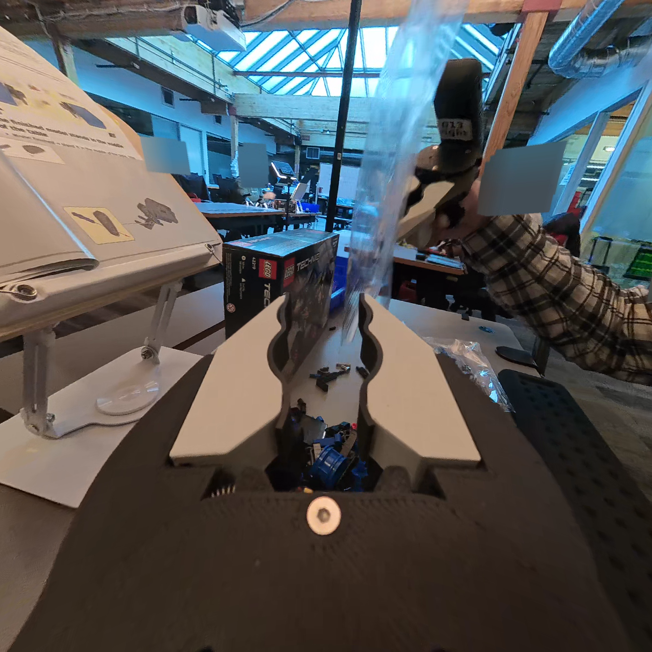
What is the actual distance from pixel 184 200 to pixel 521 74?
437.1cm

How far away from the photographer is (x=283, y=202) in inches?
128.27

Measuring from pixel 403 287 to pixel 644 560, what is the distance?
236.6 cm

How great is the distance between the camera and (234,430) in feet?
0.224

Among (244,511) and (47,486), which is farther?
(47,486)

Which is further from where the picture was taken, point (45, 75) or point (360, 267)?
point (45, 75)

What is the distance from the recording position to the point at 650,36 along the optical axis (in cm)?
294.6

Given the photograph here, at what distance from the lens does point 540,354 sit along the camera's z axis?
22.98 inches

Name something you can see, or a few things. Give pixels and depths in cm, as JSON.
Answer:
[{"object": "bag", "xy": [381, 183], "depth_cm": 19.9}, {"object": "white stand", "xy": [163, 316], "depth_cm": 35.4}, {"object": "Lego box", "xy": [282, 278], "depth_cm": 29.3}]

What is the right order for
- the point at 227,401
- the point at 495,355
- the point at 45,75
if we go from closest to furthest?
the point at 227,401 < the point at 45,75 < the point at 495,355

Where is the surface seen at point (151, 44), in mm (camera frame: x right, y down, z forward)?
(-3157, -5091, 4944)

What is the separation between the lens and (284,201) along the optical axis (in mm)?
3250

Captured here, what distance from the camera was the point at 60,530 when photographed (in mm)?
208

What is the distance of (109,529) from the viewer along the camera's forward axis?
0.167 feet

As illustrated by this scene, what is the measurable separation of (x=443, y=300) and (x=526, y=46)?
3202 mm

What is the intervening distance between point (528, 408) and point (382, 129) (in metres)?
0.402

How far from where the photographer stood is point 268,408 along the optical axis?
7.4 centimetres

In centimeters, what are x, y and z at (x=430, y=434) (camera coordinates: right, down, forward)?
(2.6, 2.7, 6.8)
